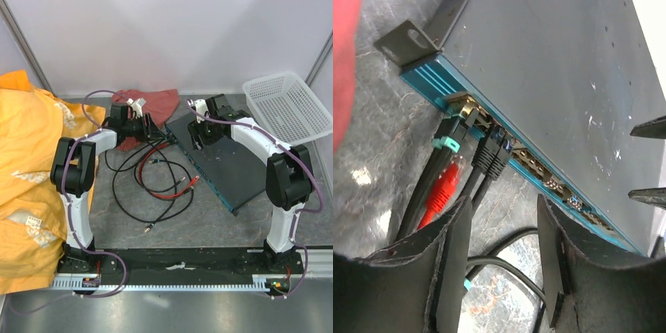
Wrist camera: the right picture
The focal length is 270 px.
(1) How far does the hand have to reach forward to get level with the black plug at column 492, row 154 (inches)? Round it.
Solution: Roughly 2 inches.
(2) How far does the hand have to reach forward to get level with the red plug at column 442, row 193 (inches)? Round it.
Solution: Roughly 1 inch.
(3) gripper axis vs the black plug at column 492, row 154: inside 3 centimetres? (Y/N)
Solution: Y.
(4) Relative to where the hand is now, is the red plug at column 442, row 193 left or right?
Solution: Left, no doubt.
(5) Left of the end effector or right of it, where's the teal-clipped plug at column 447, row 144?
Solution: For the teal-clipped plug at column 447, row 144, it's left.
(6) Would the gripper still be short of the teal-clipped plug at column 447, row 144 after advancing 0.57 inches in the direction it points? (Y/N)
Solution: Y.
